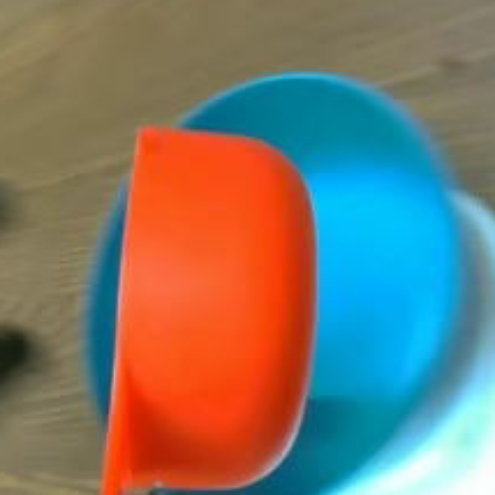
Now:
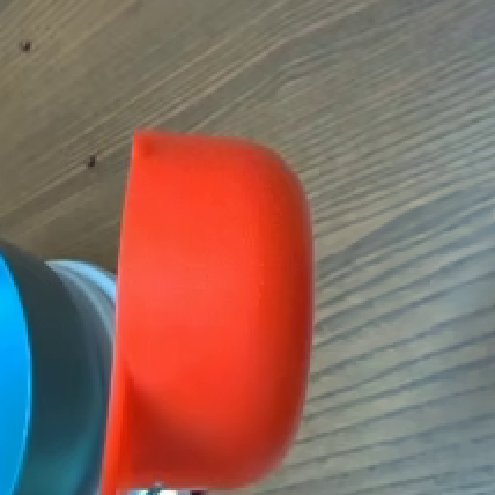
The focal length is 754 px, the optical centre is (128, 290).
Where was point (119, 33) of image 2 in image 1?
out of view
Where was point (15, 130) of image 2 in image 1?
[339, 10]
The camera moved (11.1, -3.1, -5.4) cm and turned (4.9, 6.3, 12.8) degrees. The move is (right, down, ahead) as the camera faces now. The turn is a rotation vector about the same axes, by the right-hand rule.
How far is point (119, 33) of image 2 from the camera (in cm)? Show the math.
In image 1: out of view, so can't triangulate
Depth ≈ 43.6 cm
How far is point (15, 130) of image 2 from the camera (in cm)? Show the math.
In image 1: (339, 10)
Lens distortion: small
Without the rotation = (339, 10) rotated by (-4.9, -6.3, -12.8) degrees = (191, 57)
Shift in x = 191 - 15 = 176 px
Pixels from centre = 191 - 128 = 63 px
Depth = (focal length · move right - pixels from centre · move ahead) / shift = (754 · 11.1 - 63 · (-5.4)) / 176 = (8369.4 - (-340.2)) / 176 = 8709.6 / 176 = 49.5 cm
